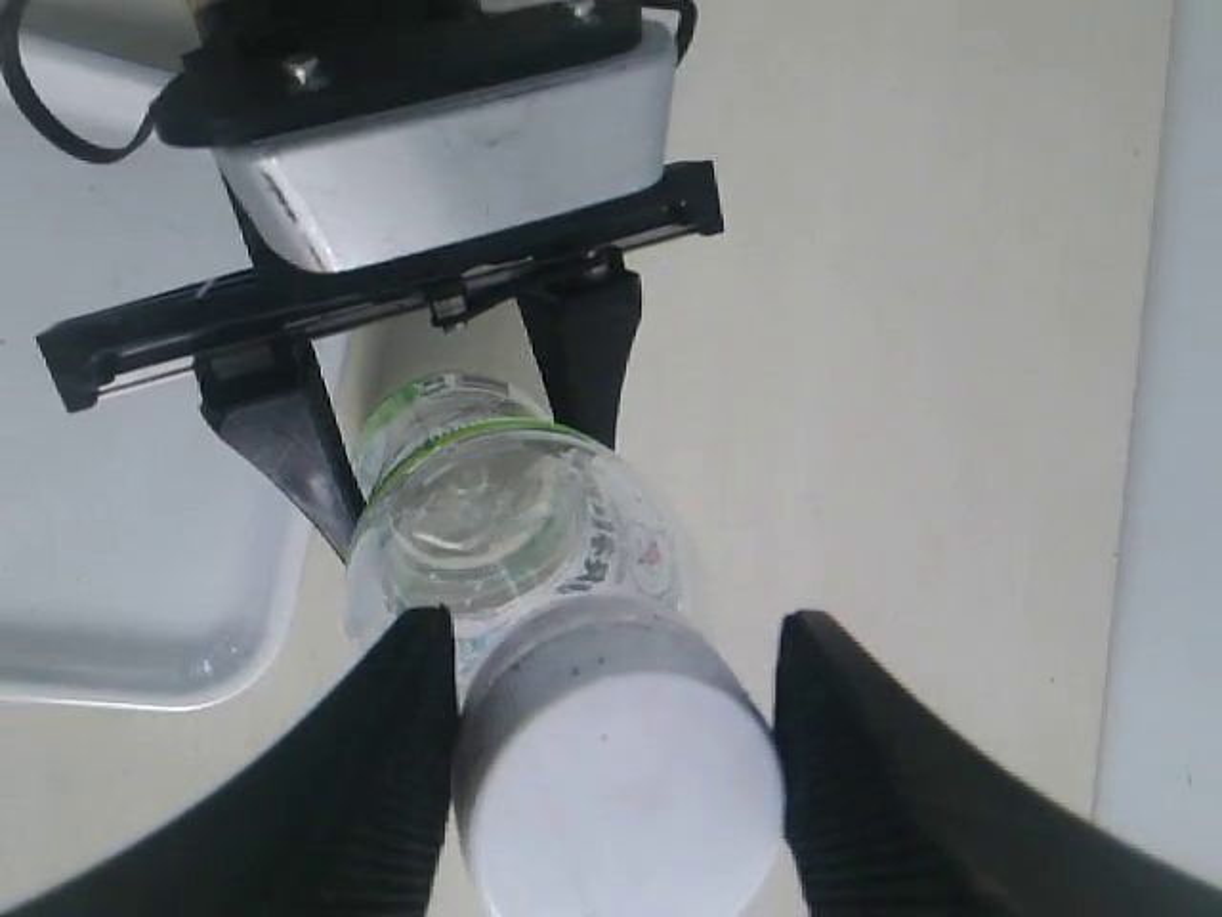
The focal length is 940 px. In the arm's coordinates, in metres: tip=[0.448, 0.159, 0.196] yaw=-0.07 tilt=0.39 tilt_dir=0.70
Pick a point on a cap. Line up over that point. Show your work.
Cap: pixel (621, 776)
Going straight down, the gripper lands at: (422, 458)
Offset right in the picture ≈ -0.007 m (measured parallel to the ground, though from here the point appears right of the landing spot)
Offset up in the picture ≈ -0.001 m
Picture right, in the arm's axes = (cos(yaw), sin(yaw)) = (cos(-0.07), sin(-0.07)) = (0.998, -0.070)
Picture up, in the arm's axes = (-sin(yaw), cos(yaw)) = (0.070, 0.998)
Move = offset right * picture right + offset up * picture up = -0.007 * (0.998, -0.070) + (-0.001) * (0.070, 0.998) = (-0.007, -0.001) m
Target = tip + move = (0.448, 0.159) + (-0.007, -0.001) = (0.441, 0.158) m
Distance to move = sqrt((-0.007)^2 + (-0.001)^2) = 0.007 m
Lined up before the move (within 0.02 m)? 0.007 < 0.02, so yes
